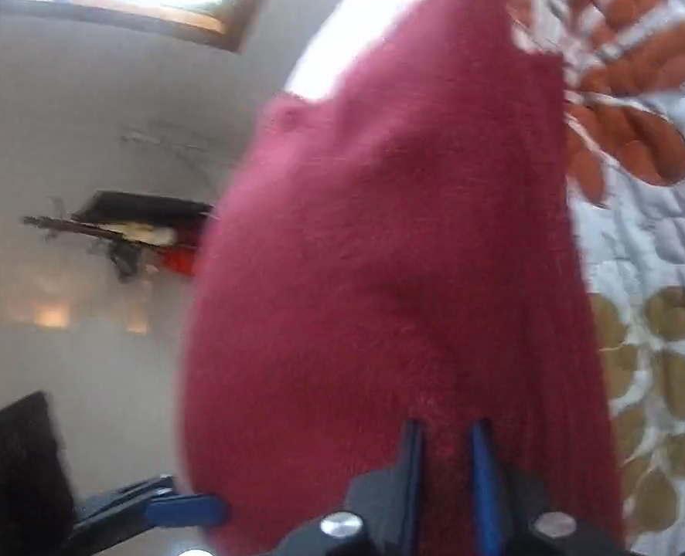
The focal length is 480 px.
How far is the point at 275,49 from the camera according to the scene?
2133mm

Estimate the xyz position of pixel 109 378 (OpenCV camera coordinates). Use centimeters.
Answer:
(-131.1, 50.8, 234.5)

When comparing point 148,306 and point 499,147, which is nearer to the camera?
point 499,147

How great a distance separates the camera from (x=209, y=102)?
2.506 meters

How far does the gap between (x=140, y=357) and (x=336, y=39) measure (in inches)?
78.42

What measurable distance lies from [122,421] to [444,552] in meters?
2.654

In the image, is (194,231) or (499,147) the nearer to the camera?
(499,147)

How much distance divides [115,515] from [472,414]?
20.5 cm

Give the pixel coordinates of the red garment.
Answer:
[384, 278]

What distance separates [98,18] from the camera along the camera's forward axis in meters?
1.833

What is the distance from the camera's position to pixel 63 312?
2.273m

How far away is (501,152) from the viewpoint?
0.123 metres

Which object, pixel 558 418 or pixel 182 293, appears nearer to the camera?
pixel 558 418

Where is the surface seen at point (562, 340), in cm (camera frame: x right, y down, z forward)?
(5.5, 1.6, 11.0)

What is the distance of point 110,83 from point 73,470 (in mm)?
2058

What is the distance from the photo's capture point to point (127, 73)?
87.11 inches

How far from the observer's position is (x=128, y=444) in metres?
2.314

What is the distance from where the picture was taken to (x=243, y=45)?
2.110 meters
